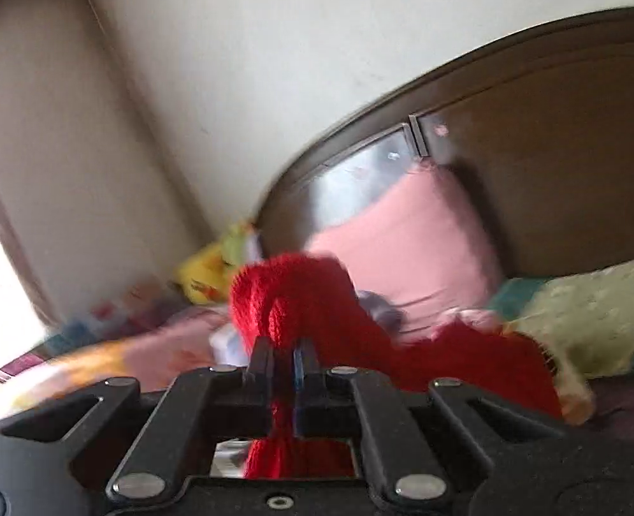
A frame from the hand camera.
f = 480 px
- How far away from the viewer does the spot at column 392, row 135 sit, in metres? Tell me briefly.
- The distance between the lens and the spot at column 392, row 135 is 1.15 meters.
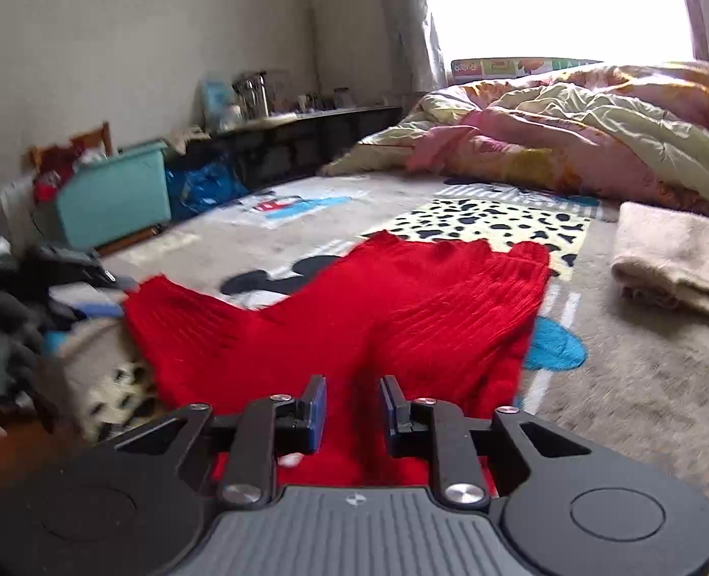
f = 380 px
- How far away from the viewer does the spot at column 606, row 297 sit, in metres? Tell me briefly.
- The distance between the lens and the spot at column 606, row 297 is 0.32 meters.
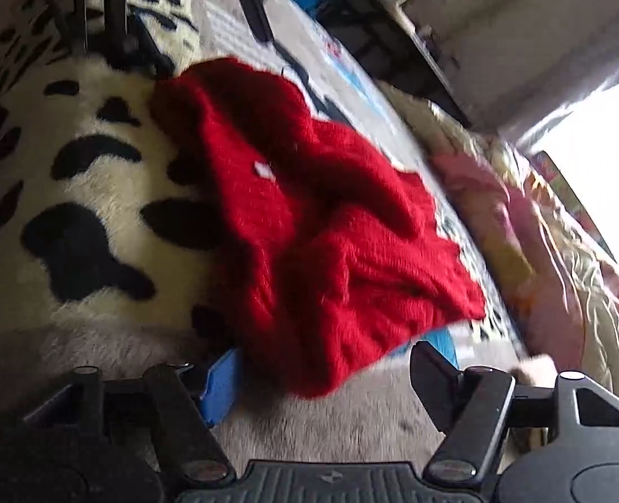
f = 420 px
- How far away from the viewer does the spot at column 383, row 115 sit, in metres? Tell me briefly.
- The distance between the lens and the spot at column 383, row 115 is 0.82 meters.
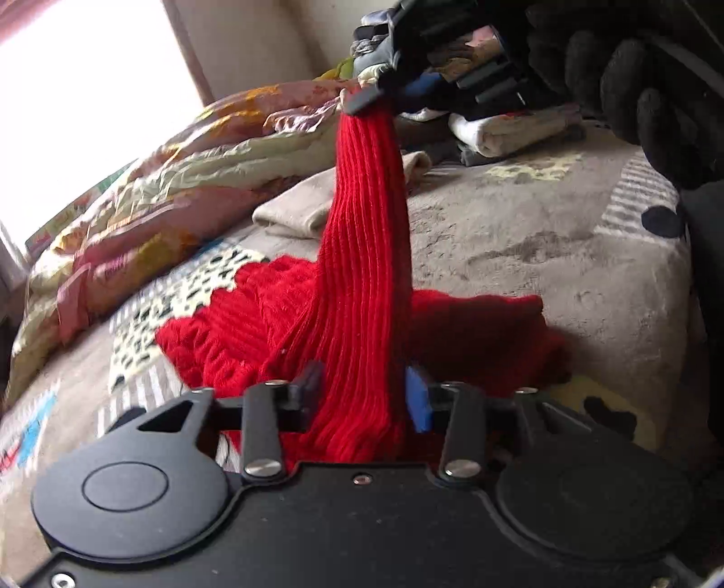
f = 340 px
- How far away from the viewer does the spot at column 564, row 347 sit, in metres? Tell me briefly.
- The distance between the lens and the spot at column 564, row 347 is 0.18 meters.
